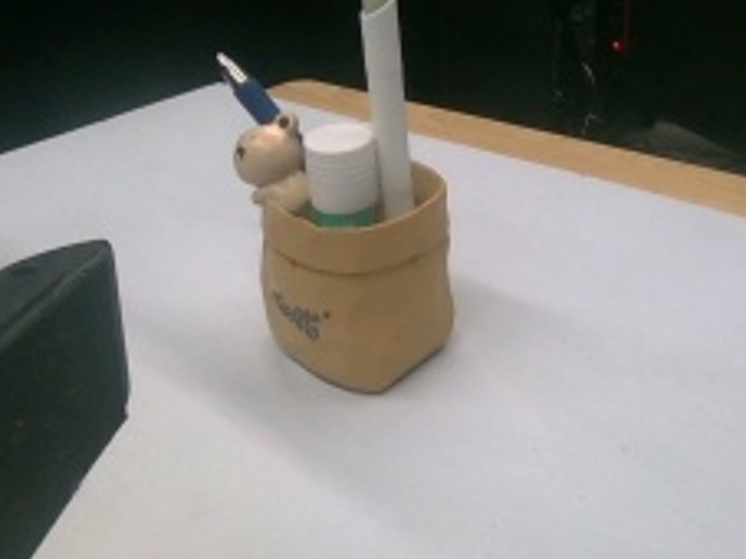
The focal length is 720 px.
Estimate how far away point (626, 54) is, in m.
2.03
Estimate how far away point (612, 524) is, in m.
0.23
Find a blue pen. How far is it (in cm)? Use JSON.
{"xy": [248, 87], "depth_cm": 29.7}
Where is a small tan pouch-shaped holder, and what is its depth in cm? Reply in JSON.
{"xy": [356, 291], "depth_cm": 26.8}
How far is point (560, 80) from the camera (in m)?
1.85
